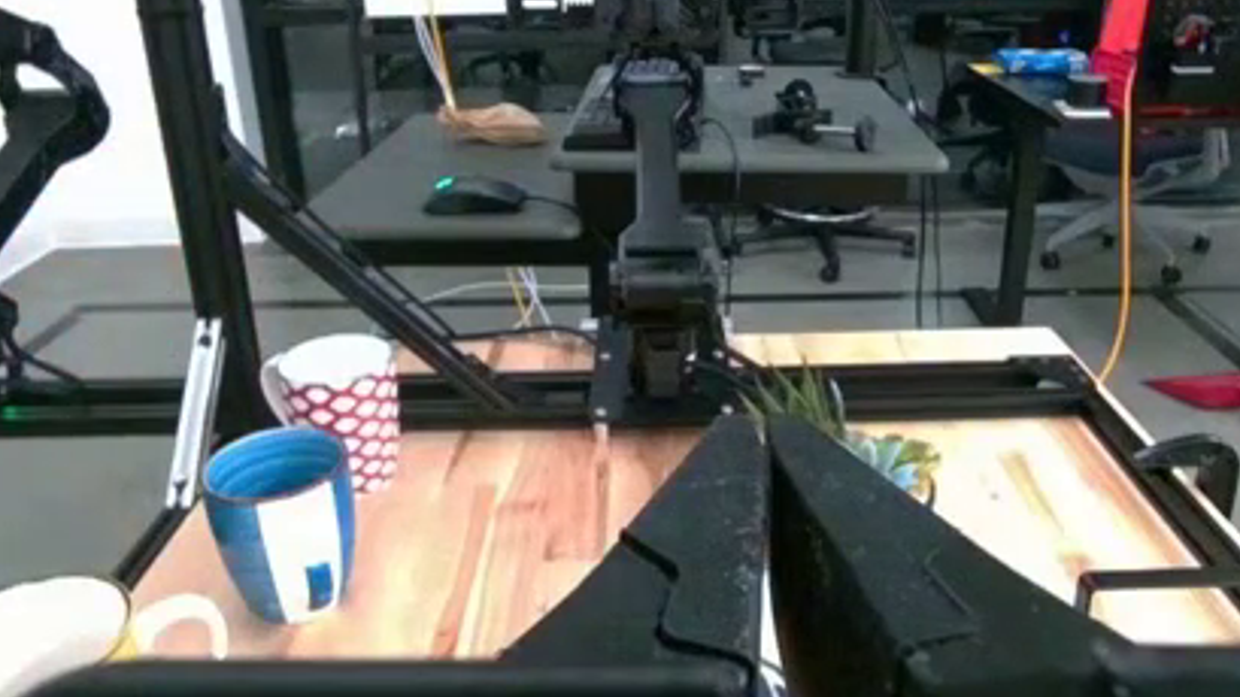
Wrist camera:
If a horizontal line sweeps up the photo from its bottom edge, which would it touch first, the blue-and-white patterned mug at (277, 495) or the red-patterned mug at (331, 377)?
=> The blue-and-white patterned mug.
After turning the picture upside down, would the red-patterned mug at (331, 377) end up nearer the top edge than the blue-and-white patterned mug at (277, 495)?
=> No.
Which side of the red-patterned mug at (331, 377) do I nudge, right or left, so it ends up farther from the middle of the image?
=> Right.
Would turning the camera left swing it toward or away from the red-patterned mug at (331, 377)?
=> Toward.
